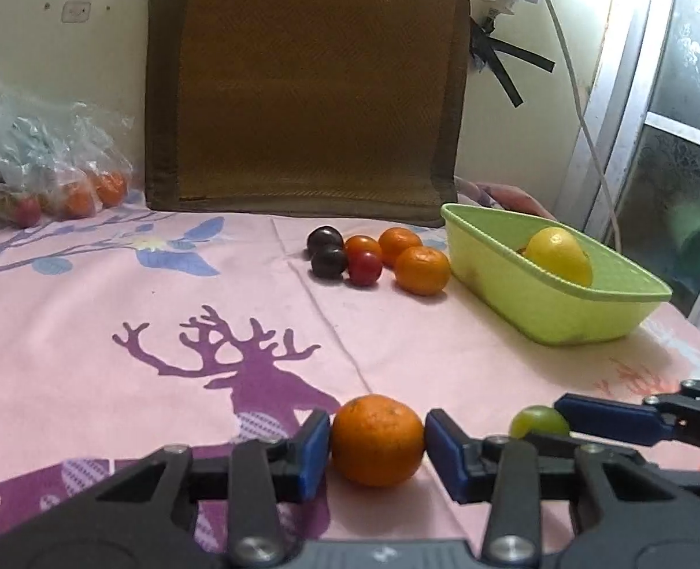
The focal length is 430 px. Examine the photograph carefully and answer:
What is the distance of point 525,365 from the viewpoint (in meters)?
0.242

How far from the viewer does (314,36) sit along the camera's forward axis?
40.8 centimetres

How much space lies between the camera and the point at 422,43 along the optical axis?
1.470 ft

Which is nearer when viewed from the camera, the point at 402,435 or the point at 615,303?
the point at 402,435

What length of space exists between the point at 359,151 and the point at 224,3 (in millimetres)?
232

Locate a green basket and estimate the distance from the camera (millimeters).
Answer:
(576,316), 245 millimeters

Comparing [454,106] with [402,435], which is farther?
[454,106]

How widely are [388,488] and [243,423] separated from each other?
0.064 metres

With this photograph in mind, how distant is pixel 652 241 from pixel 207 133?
641mm

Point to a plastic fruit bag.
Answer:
[21, 154]

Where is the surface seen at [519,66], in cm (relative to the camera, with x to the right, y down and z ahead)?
(23.5, -31.9, 52.5)

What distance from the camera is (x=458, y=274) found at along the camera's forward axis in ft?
1.119

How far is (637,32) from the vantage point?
499 millimetres

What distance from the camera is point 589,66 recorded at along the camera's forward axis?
55.9cm

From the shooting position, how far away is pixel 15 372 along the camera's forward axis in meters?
0.155

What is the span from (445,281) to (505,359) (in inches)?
3.13

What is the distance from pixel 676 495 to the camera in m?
0.056

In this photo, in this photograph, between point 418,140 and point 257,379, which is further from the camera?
point 418,140

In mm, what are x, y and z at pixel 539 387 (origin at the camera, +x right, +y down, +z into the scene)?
(107, 58, 222)

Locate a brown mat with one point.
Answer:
[304, 79]
